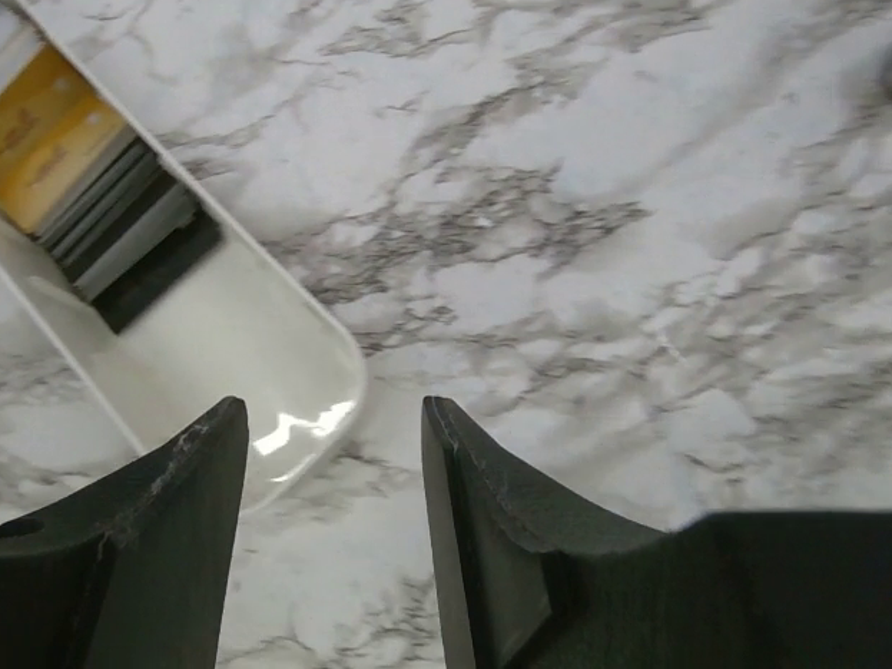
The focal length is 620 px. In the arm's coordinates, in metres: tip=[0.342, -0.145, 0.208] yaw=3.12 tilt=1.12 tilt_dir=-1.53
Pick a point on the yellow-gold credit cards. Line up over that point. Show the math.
Yellow-gold credit cards: pixel (35, 133)
Going straight down, the gripper lands at: (395, 453)
Error right in the image ≈ -0.214 m
Error up in the image ≈ 0.190 m
Image right, in the arm's axes = (cos(yaw), sin(yaw)) = (cos(3.12), sin(3.12)) = (-1.000, 0.022)
Image up, in the arm's axes = (-sin(yaw), cos(yaw)) = (-0.022, -1.000)
Move = error right × image right + error up × image up = -0.214 × (-1.000, 0.022) + 0.190 × (-0.022, -1.000) = (0.210, -0.195) m
Target = tip + move = (0.342, -0.145) + (0.210, -0.195) = (0.552, -0.340) m
Length of the move = √(0.210² + (-0.195)²) = 0.287 m
Lined up before the move (within 0.02 m)? 0.287 ≥ 0.02, so no
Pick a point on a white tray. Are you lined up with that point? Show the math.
White tray: pixel (228, 340)
Going straight down, the gripper lands at: (395, 453)
Error right in the image ≈ -0.094 m
Error up in the image ≈ 0.064 m
Image right, in the arm's axes = (cos(yaw), sin(yaw)) = (cos(3.12), sin(3.12)) = (-1.000, 0.022)
Image up, in the arm's axes = (-sin(yaw), cos(yaw)) = (-0.022, -1.000)
Move = error right × image right + error up × image up = -0.094 × (-1.000, 0.022) + 0.064 × (-0.022, -1.000) = (0.093, -0.066) m
Target = tip + move = (0.342, -0.145) + (0.093, -0.066) = (0.435, -0.211) m
Length of the move = √(0.093² + (-0.066)²) = 0.114 m
Lined up (within 0.02 m)? 0.114 ≥ 0.02, so no
